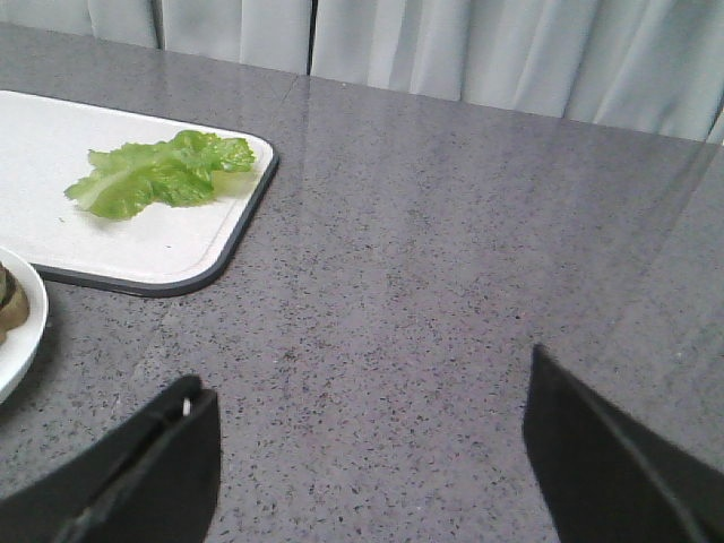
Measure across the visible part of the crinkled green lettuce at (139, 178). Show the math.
Physical span ≈ 14.7 cm
Opposite edges: (66, 194), (253, 154)
Apparent span = sqrt((253 - 66)^2 + (194 - 154)^2) = 191 px
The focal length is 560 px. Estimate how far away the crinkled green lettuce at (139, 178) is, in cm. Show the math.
Distance = focal length * physical span / apparent span = 560 * 14.7 / 191 = 43.1 cm
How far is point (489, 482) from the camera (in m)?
0.291
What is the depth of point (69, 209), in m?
0.423
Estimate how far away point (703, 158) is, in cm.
67.9
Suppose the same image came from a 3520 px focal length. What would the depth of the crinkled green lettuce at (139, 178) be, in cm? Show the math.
Distance = focal length * physical span / apparent span = 3520 * 14.7 / 191 = 270.9 cm
